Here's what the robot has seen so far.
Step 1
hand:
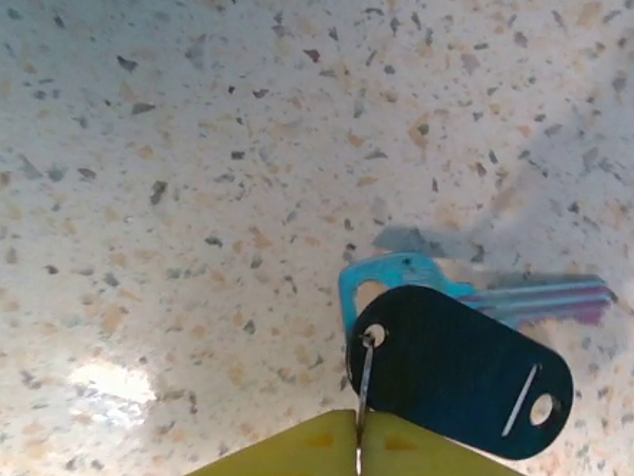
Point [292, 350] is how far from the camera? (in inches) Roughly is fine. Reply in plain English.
The camera is 4 inches from point [292, 350].
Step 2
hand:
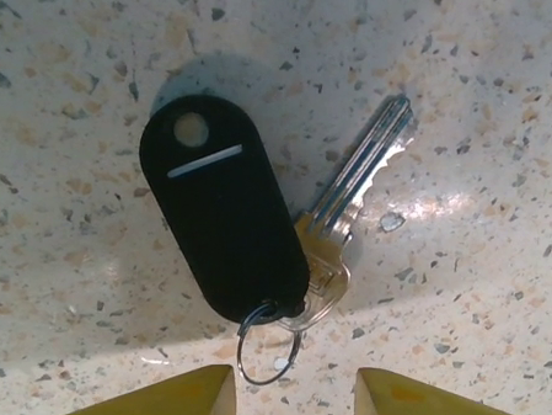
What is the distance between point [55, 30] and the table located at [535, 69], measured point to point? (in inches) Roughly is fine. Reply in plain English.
I'd say 3 inches.
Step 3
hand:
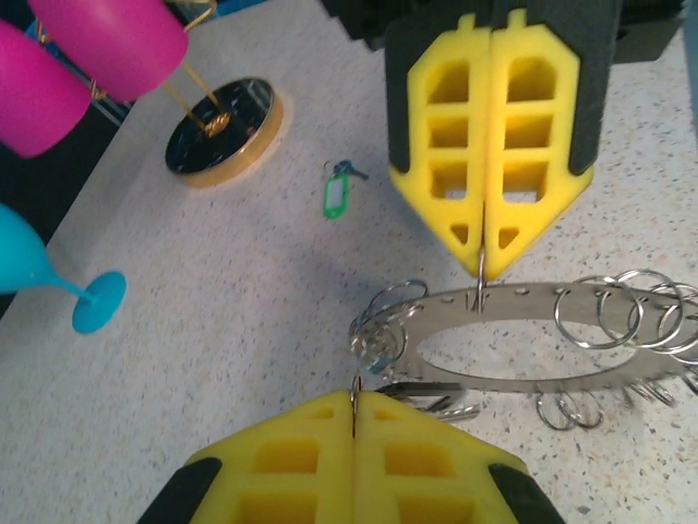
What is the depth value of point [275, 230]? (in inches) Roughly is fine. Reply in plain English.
Looks like 16 inches.
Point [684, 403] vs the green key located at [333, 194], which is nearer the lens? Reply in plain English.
Point [684, 403] is closer to the camera.
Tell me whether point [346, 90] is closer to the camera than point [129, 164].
Yes.
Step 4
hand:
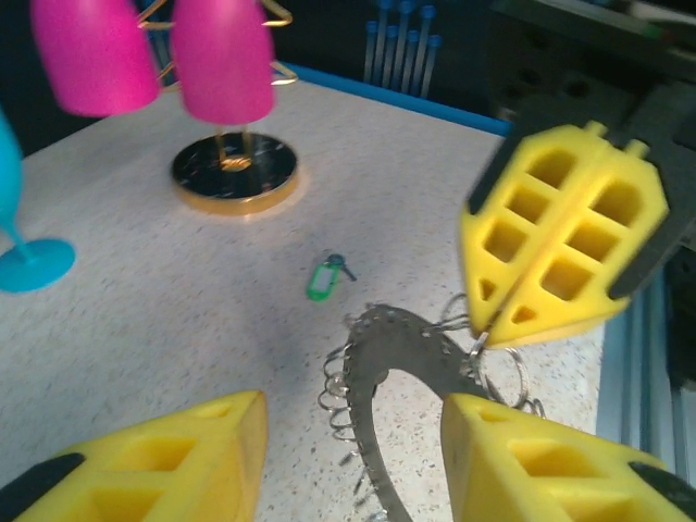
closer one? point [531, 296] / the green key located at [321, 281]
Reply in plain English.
Point [531, 296].
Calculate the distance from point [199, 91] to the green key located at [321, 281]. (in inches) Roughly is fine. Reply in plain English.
About 8 inches apart.
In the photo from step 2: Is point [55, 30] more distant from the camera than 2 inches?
Yes.
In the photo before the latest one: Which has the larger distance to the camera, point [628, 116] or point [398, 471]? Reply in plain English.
Point [628, 116], I'd say.
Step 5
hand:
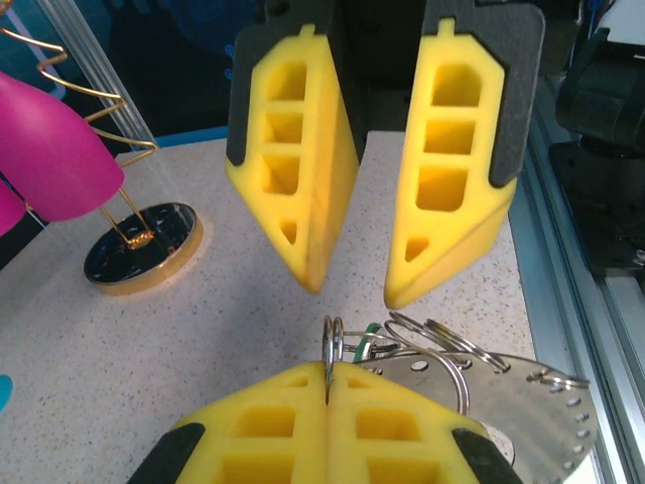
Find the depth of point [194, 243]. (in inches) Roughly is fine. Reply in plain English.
Looks like 19 inches.
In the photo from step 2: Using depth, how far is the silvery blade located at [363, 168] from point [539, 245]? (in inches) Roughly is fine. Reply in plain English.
About 2 inches.
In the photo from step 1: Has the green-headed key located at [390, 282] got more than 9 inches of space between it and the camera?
No.
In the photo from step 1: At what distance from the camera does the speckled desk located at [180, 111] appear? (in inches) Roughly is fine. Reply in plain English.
Estimated at 4 inches.
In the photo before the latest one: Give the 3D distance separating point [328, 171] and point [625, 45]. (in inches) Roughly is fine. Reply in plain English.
Best guess: 18 inches.
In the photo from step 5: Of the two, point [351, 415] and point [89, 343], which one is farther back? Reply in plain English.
Point [89, 343], it's more distant.
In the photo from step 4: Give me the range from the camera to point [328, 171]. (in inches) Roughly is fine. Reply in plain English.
Point [328, 171] sits about 22 inches away.
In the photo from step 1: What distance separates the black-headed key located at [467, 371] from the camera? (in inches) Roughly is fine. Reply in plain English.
Looks like 4 inches.
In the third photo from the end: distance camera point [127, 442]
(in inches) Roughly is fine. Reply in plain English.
Looks like 14 inches.
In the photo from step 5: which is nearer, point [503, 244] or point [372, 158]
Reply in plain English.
Point [503, 244].
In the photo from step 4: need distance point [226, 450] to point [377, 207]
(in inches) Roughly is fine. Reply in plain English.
Around 18 inches.
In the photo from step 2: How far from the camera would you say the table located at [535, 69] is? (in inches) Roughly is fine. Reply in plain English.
The table located at [535, 69] sits about 4 inches away.
